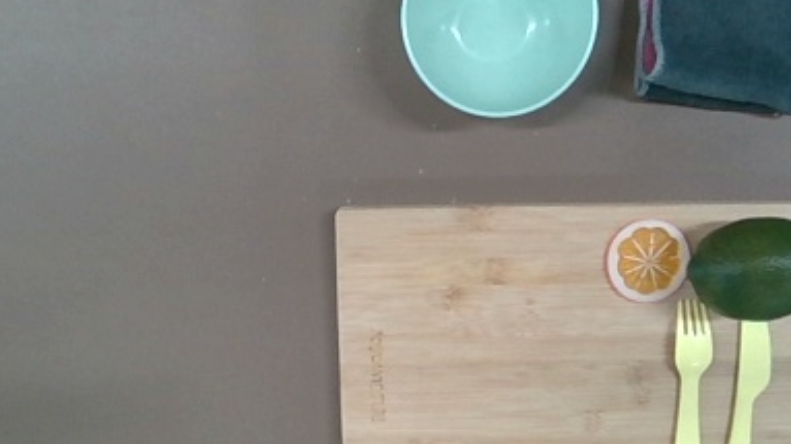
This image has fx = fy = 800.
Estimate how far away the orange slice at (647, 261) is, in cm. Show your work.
Actual span ≈ 5.6 cm
Endpoints: (647, 219), (647, 300)
Span in the image = 300 - 219 = 81 px
Depth = focal length × actual span / span in the image = 800 × 5.6 / 81 = 55.3 cm
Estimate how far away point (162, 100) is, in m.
0.554
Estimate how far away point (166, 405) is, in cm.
59.4
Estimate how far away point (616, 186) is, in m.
0.557
